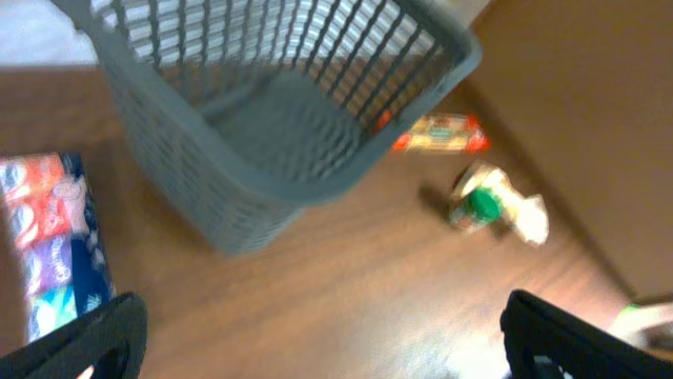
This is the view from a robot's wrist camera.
Measured only along the gripper's pointing direction, how far away from the fingertips is the long Kleenex tissue pack?
1: 2401 mm
2: 531 mm
3: 1129 mm
4: 250 mm
4
Relative to the hand, does the long Kleenex tissue pack fall on the left or right?
1: right
2: left
2
